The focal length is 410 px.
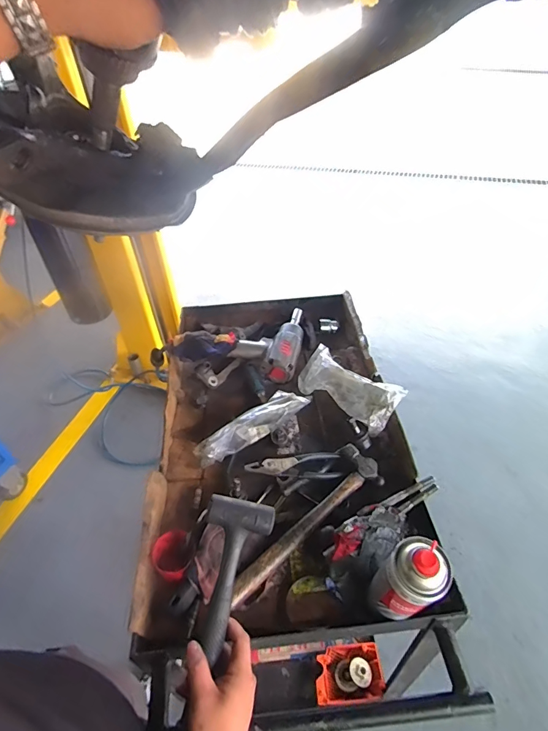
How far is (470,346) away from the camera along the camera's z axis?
2154 millimetres

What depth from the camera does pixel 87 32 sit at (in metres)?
0.248

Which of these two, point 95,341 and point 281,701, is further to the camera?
point 95,341

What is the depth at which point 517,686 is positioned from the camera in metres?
1.012

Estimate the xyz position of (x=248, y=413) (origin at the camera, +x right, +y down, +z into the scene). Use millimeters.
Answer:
(-50, 93, 796)

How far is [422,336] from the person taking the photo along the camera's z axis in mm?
2171

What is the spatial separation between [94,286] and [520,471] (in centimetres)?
177.7

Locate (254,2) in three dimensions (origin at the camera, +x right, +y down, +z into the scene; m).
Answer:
(-0.013, -0.252, 0.283)

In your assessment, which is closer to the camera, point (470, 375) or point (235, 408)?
point (235, 408)

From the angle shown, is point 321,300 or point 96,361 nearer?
point 321,300

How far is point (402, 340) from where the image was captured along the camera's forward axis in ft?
6.887

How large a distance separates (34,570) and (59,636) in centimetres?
26.0

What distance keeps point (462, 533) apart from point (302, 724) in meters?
1.105

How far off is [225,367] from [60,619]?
1.190 metres

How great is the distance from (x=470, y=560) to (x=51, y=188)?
1.484 m

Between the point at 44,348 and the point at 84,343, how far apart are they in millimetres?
207

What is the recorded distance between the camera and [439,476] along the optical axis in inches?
63.67

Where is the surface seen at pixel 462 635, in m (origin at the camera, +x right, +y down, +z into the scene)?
(0.564, 0.806, 1.218)

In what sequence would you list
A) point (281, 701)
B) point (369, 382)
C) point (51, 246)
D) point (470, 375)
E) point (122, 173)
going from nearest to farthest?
point (122, 173) → point (369, 382) → point (281, 701) → point (51, 246) → point (470, 375)

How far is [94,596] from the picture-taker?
1490 millimetres

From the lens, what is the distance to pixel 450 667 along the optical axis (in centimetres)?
53.3

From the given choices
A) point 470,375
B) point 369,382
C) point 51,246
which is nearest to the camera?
point 369,382

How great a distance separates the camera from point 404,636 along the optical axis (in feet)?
3.553
